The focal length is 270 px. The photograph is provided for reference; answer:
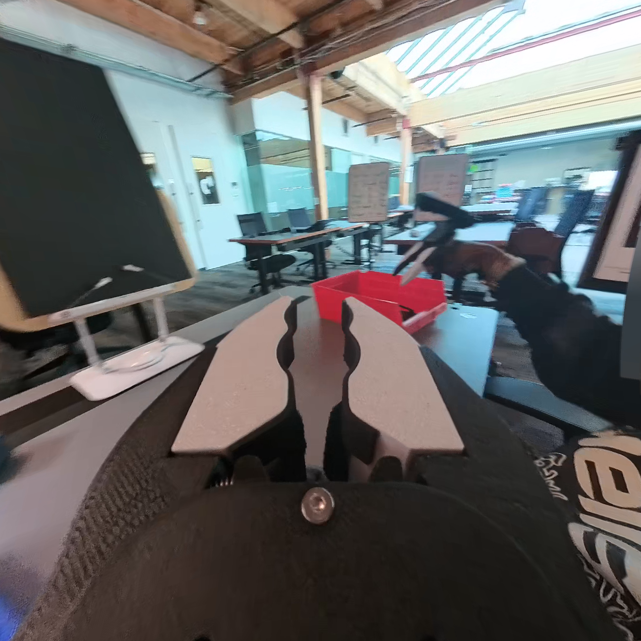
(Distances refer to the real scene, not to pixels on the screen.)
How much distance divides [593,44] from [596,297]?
4.400 m

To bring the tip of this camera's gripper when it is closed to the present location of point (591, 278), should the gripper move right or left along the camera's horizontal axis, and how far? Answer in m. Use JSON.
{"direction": "right", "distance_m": 0.556}

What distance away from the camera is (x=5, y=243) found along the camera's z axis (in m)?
0.419

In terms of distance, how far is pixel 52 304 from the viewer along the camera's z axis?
1.490ft

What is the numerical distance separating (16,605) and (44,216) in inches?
20.41

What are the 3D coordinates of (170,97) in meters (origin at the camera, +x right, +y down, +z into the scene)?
(-2.401, -3.558, 4.294)

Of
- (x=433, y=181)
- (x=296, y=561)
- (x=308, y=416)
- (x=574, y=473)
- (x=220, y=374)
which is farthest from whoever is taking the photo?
(x=433, y=181)

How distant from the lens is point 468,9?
2976mm

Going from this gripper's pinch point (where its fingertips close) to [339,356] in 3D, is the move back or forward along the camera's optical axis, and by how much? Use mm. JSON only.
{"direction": "forward", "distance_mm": 437}

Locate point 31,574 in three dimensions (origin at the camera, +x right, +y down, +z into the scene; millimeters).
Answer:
(-272, 239, 253)

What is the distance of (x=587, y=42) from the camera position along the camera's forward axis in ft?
13.186

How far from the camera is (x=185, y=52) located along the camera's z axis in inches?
154.55

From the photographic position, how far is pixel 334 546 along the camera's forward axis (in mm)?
44

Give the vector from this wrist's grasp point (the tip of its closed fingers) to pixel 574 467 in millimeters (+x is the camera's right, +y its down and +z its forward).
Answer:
(278, 170, 149)

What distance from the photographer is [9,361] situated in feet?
7.407

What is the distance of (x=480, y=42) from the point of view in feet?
14.049

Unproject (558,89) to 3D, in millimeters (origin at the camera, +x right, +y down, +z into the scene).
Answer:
(3922, -3811, 4440)

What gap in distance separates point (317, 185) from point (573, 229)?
3958 millimetres

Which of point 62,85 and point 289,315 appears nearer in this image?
point 289,315

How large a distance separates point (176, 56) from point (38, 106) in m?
5.589

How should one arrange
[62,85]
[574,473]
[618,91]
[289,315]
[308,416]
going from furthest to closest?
[618,91]
[62,85]
[308,416]
[574,473]
[289,315]

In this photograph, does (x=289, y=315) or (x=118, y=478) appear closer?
(x=118, y=478)

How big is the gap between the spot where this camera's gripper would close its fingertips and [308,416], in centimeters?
31.9

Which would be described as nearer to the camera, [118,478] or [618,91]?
[118,478]

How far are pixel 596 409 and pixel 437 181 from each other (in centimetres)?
139.0

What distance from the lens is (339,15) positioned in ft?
11.820

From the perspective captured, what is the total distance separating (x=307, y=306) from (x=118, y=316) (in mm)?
3270
